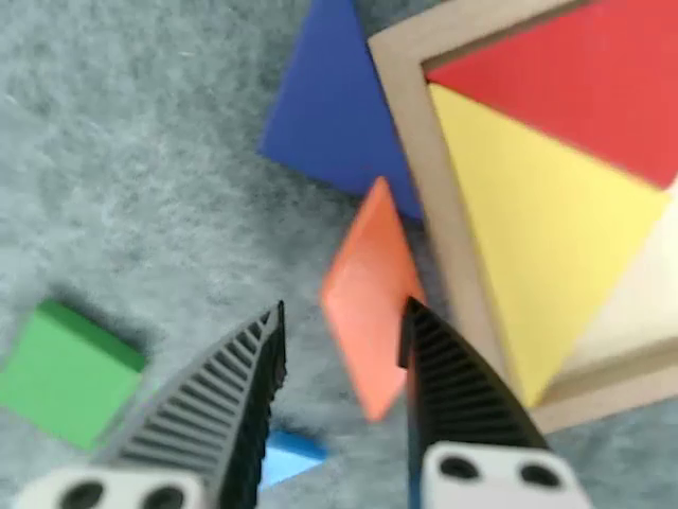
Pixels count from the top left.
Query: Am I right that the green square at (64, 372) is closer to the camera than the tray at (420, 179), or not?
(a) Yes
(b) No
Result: (b)
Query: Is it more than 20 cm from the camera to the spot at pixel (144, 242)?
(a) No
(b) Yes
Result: (a)
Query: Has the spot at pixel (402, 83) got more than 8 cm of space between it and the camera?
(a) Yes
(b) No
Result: (a)
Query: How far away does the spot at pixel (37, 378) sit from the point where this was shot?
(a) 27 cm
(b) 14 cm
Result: (b)
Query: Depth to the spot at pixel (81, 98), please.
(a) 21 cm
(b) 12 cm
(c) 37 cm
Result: (b)
